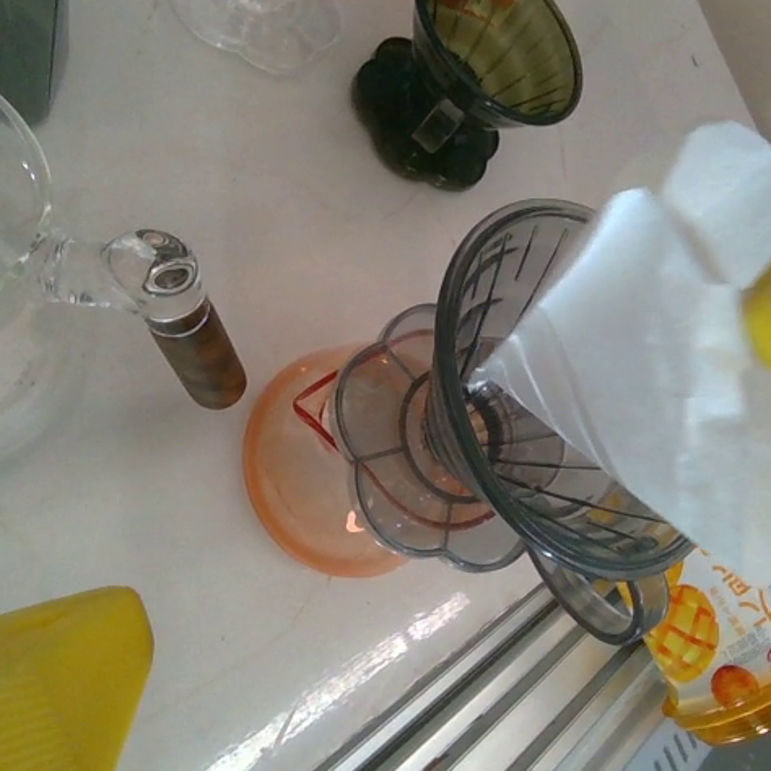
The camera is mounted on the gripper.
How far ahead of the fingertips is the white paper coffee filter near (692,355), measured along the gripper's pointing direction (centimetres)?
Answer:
4.8 cm
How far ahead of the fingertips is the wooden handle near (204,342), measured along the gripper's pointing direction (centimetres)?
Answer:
11.5 cm
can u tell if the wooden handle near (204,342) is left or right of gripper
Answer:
Left
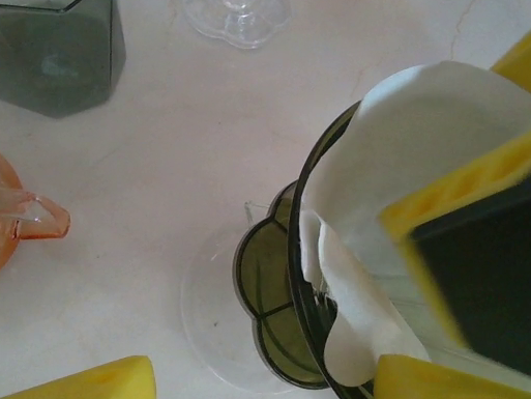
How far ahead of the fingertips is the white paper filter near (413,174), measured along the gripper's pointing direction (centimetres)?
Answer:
5.7 cm
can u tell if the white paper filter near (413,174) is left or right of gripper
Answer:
Right
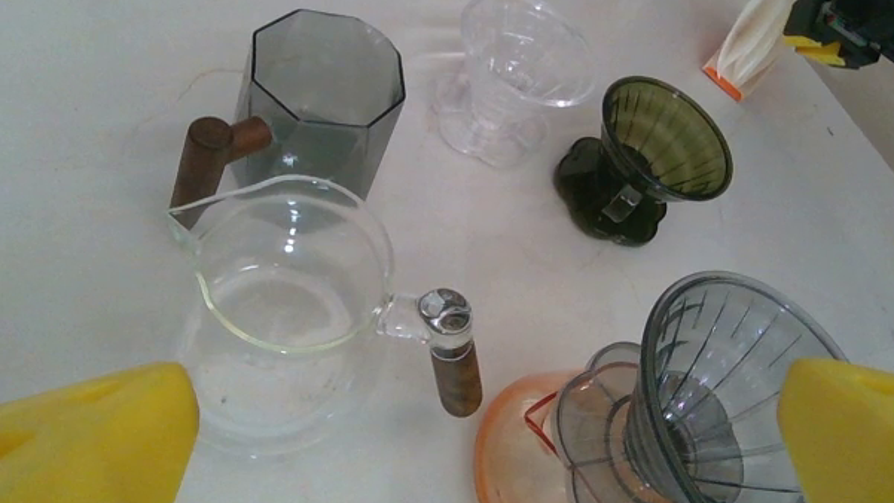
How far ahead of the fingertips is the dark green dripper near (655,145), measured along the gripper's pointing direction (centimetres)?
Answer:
35.0 cm
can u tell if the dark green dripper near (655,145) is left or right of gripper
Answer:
Right
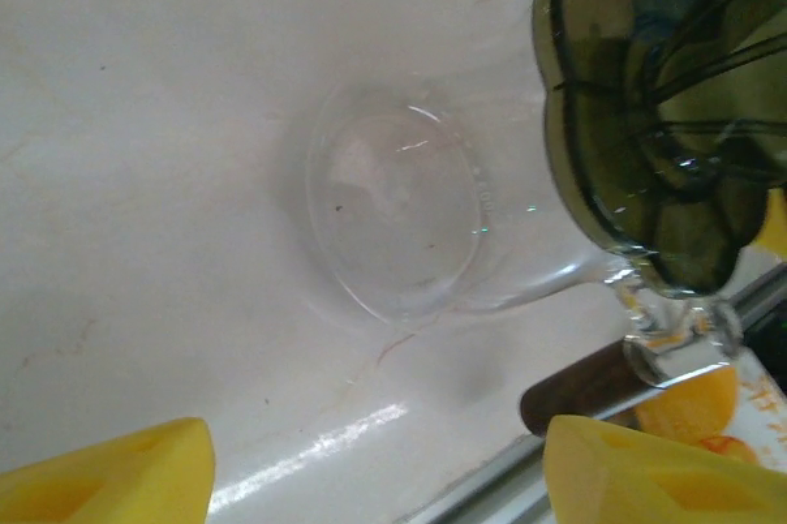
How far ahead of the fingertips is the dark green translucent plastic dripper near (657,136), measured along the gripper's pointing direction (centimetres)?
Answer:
4.9 cm
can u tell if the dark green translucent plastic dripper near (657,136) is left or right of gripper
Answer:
Right
